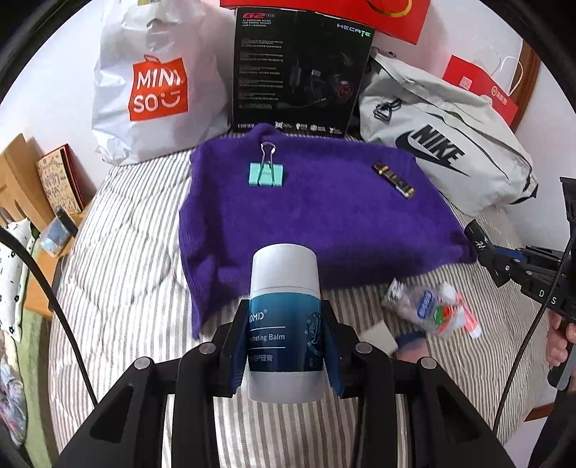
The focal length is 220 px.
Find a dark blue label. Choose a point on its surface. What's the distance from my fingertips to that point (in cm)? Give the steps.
Where the fingertips would meet: at (284, 307), depth ≈ 13.1 cm
Dark blue label: at (284, 324), depth ≈ 8.9 cm
Forward = object depth − fingertip depth = 8.9 − 13.1 = -4.2 cm
Right of the fingertips ≈ 0.0 cm
Down from the fingertips ≈ -0.4 cm
Total distance = √(forward² + right² + down²) = √((-4.2)² + 0.0² + (-0.4)²) = 4.2 cm
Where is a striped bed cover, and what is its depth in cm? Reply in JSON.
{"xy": [119, 288], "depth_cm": 18.5}
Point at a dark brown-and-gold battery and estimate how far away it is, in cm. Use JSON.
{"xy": [393, 179], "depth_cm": 30.3}
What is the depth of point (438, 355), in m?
0.175
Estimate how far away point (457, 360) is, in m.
0.170
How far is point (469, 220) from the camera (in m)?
0.307
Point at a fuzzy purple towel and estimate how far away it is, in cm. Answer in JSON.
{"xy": [317, 212], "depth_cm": 25.6}
